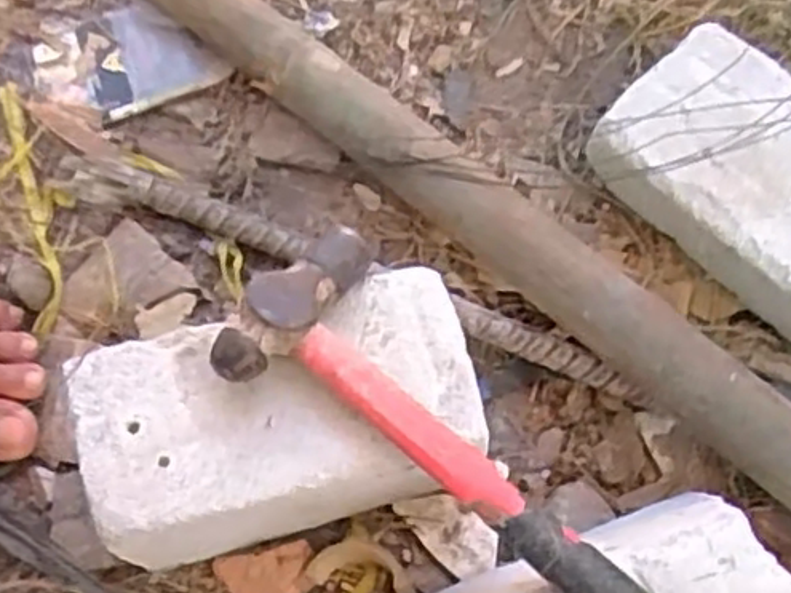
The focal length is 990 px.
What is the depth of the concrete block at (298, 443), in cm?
53.3
